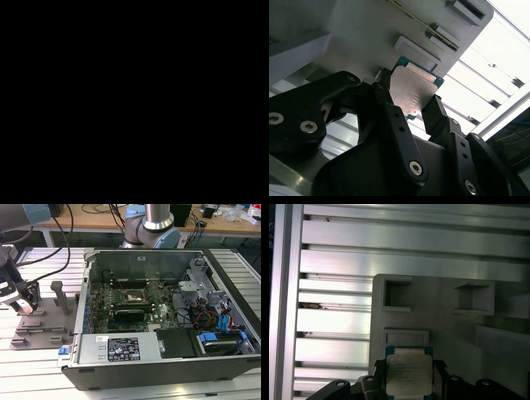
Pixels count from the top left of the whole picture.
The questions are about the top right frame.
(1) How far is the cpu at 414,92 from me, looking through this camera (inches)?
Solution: Maybe 5.6 inches.
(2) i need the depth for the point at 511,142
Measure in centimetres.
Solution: It's about 134.0 centimetres away.
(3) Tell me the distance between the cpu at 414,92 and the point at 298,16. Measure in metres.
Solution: The distance is about 0.154 metres.
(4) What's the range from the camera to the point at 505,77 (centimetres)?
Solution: About 21.3 centimetres.
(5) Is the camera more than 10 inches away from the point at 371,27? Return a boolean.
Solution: false
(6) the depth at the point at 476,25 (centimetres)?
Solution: Maybe 15.8 centimetres.
